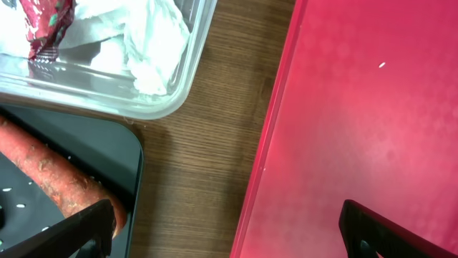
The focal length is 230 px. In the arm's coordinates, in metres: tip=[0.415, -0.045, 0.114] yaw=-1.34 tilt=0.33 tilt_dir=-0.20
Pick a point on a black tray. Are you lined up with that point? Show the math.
Black tray: pixel (99, 144)
Where the gripper would land: (209, 144)
Offset right in the picture ≈ -0.097 m
Offset up in the picture ≈ 0.003 m
Picture right, in the arm's axes = (cos(yaw), sin(yaw)) = (cos(-1.34), sin(-1.34)) = (0.229, -0.973)
Picture up, in the arm's axes = (-sin(yaw), cos(yaw)) = (0.973, 0.229)
Move = offset right · picture right + offset up · picture up = -0.097 · (0.229, -0.973) + 0.003 · (0.973, 0.229) = (-0.019, 0.095) m
Goal = tip + move = (0.415, -0.045) + (-0.019, 0.095) = (0.396, 0.050) m
Distance to move = √((-0.019)² + 0.095²) = 0.097 m
Lined up (within 0.02 m)? 0.097 ≥ 0.02, so no
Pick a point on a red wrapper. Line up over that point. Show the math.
Red wrapper: pixel (48, 13)
Where the gripper would land: (209, 144)
Offset right in the picture ≈ -0.103 m
Offset up in the picture ≈ 0.097 m
Picture right, in the arm's axes = (cos(yaw), sin(yaw)) = (cos(-1.34), sin(-1.34)) = (0.229, -0.973)
Picture up, in the arm's axes = (-sin(yaw), cos(yaw)) = (0.973, 0.229)
Move = offset right · picture right + offset up · picture up = -0.103 · (0.229, -0.973) + 0.097 · (0.973, 0.229) = (0.071, 0.122) m
Goal = tip + move = (0.415, -0.045) + (0.071, 0.122) = (0.486, 0.077) m
Distance to move = √(0.071² + 0.122²) = 0.141 m
Lined up before moving (within 0.02 m)? 0.141 ≥ 0.02, so no
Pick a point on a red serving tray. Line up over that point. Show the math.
Red serving tray: pixel (358, 143)
Where the gripper would land: (209, 144)
Offset right in the picture ≈ 0.154 m
Offset up in the picture ≈ -0.002 m
Picture right, in the arm's axes = (cos(yaw), sin(yaw)) = (cos(-1.34), sin(-1.34)) = (0.229, -0.973)
Picture up, in the arm's axes = (-sin(yaw), cos(yaw)) = (0.973, 0.229)
Move = offset right · picture right + offset up · picture up = 0.154 · (0.229, -0.973) + (-0.002) · (0.973, 0.229) = (0.033, -0.150) m
Goal = tip + move = (0.415, -0.045) + (0.033, -0.150) = (0.448, -0.195) m
Distance to move = √(0.033² + (-0.150)²) = 0.154 m
Lined up before moving (within 0.02 m)? 0.154 ≥ 0.02, so no
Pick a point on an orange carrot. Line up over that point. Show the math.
Orange carrot: pixel (72, 189)
Where the gripper would land: (209, 144)
Offset right in the picture ≈ -0.107 m
Offset up in the picture ≈ -0.025 m
Picture right, in the arm's axes = (cos(yaw), sin(yaw)) = (cos(-1.34), sin(-1.34)) = (0.229, -0.973)
Picture up, in the arm's axes = (-sin(yaw), cos(yaw)) = (0.973, 0.229)
Move = offset right · picture right + offset up · picture up = -0.107 · (0.229, -0.973) + (-0.025) · (0.973, 0.229) = (-0.049, 0.098) m
Goal = tip + move = (0.415, -0.045) + (-0.049, 0.098) = (0.366, 0.053) m
Distance to move = √((-0.049)² + 0.098²) = 0.110 m
Lined up before moving (within 0.02 m)? 0.110 ≥ 0.02, so no
